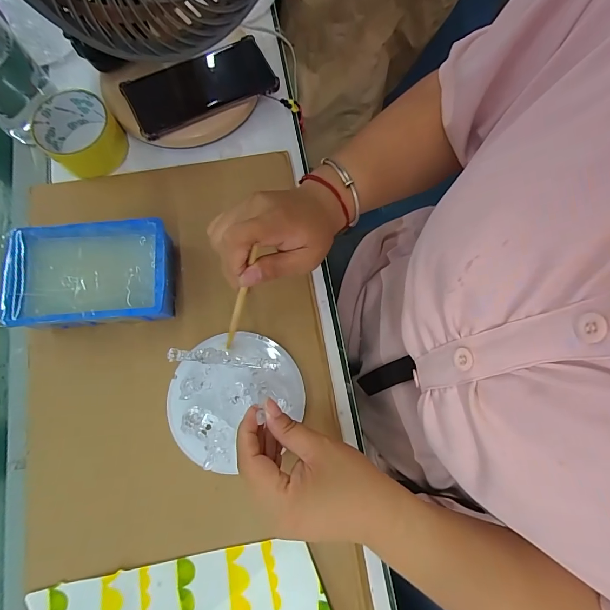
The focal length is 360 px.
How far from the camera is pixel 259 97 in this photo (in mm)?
416

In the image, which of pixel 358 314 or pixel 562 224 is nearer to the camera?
pixel 562 224

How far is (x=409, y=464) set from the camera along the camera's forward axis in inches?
16.17

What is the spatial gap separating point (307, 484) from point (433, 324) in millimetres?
140

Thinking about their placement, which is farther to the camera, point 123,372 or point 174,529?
point 123,372

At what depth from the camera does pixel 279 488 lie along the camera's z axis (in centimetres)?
22.5

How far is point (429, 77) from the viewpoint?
0.346 meters

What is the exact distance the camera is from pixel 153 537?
12.88 inches

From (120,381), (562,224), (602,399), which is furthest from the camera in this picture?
(120,381)

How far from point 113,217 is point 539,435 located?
435mm

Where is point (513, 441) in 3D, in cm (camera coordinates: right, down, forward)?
(11.8, 7.7, 20.2)

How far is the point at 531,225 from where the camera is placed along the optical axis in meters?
0.204

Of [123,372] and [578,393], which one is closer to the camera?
[578,393]

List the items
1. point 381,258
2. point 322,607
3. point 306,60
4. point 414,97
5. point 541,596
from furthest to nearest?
point 306,60
point 381,258
point 414,97
point 322,607
point 541,596

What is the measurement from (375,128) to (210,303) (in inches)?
9.62

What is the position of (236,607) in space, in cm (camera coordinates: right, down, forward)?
(-6.0, 26.2, 31.0)

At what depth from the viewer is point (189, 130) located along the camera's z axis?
41.0 centimetres

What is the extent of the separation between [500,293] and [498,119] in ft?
0.484

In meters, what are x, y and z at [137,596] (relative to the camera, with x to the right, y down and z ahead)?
(-0.146, 0.253, 0.310)

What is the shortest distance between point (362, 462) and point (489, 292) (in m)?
0.141

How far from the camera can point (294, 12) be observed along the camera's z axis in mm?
748

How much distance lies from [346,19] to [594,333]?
90.9 cm

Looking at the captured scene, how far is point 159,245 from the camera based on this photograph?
33.7 centimetres
